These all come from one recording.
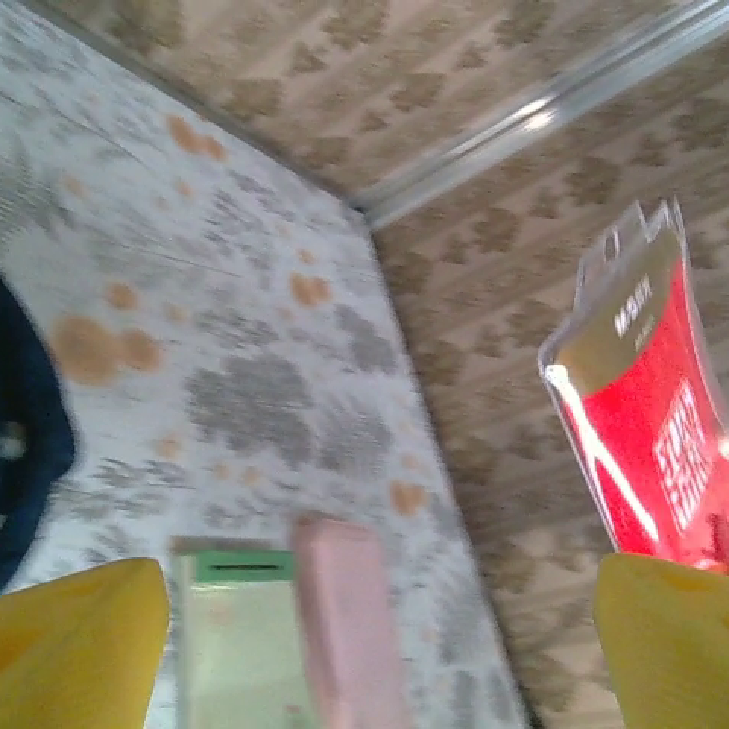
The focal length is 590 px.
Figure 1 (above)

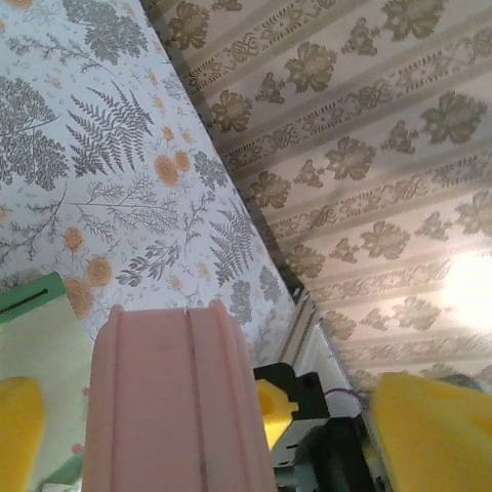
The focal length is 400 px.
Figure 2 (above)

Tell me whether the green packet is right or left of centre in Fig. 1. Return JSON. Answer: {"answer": "left"}
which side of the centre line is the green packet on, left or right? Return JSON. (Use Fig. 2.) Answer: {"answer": "left"}
